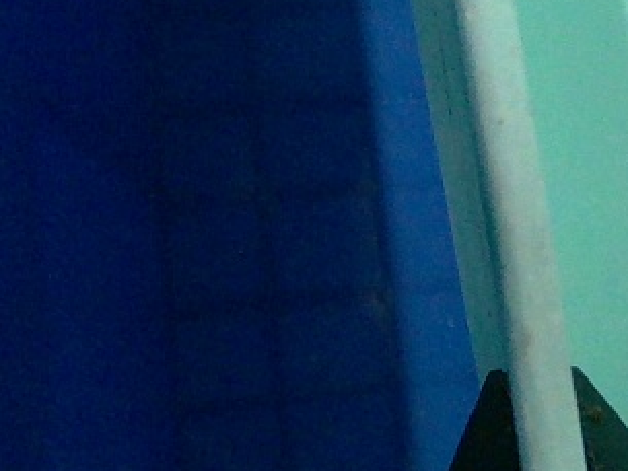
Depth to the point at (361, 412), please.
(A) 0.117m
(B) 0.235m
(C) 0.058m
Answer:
(B)
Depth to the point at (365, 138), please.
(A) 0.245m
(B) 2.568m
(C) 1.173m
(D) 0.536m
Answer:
(A)
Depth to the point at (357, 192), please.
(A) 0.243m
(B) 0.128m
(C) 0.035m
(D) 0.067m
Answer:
(A)
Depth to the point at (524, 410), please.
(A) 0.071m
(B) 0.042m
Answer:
(A)
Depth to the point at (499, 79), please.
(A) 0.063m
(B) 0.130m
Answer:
(A)
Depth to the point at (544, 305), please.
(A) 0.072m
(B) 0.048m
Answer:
(A)
